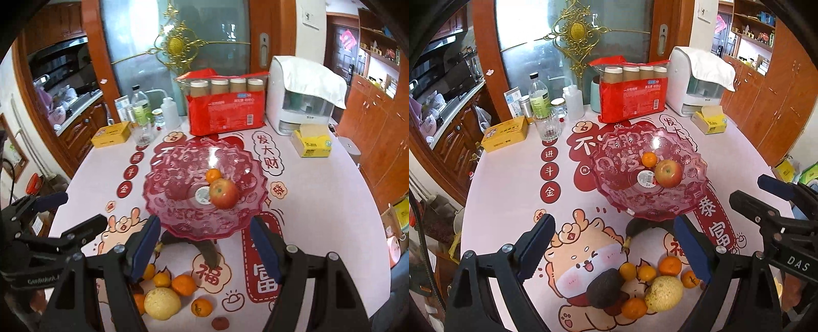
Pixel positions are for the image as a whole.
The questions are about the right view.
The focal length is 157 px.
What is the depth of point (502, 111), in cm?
50.6
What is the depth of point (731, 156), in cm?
46.4
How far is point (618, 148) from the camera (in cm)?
41.3
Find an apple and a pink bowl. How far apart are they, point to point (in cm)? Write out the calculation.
Apple: at (668, 173), depth ≈ 34.3 cm
Pink bowl: at (613, 179), depth ≈ 37.7 cm
Gap in the image plane ≈ 12.5 cm
Depth gap = 37.7 - 34.3 = 3.4 cm
Distance = sqrt(gap in the image plane^2 + depth gap^2) = sqrt(12.5^2 + 3.4^2) = 13.0 cm
